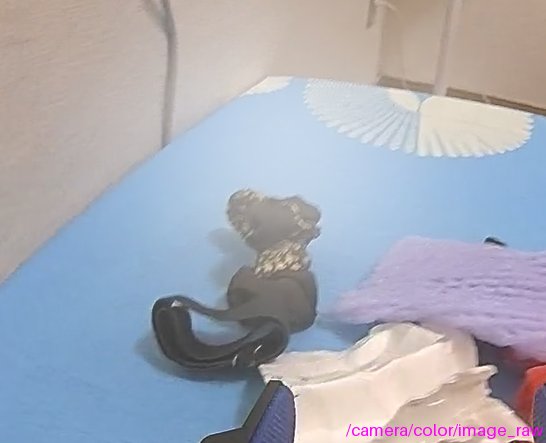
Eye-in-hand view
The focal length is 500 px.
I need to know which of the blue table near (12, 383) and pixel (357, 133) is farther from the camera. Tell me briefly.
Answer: The more distant is pixel (357, 133).
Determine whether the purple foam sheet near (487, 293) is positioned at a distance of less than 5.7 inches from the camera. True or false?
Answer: False.
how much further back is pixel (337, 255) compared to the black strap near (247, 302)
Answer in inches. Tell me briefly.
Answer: That's about 2.3 inches.
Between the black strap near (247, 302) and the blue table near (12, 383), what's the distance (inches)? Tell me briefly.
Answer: Around 5.2 inches, point to point.
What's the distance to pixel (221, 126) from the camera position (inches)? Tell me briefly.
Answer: Somewhere near 18.3 inches.
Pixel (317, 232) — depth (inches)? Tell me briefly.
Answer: It's 10.8 inches away.
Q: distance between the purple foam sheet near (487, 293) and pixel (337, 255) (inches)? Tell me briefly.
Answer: I get 4.2 inches.
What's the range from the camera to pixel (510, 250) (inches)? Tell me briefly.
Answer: It's about 9.5 inches away.
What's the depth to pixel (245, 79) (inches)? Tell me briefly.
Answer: The depth is 22.3 inches.
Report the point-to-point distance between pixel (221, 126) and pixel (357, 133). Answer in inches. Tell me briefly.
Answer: My estimate is 5.2 inches.
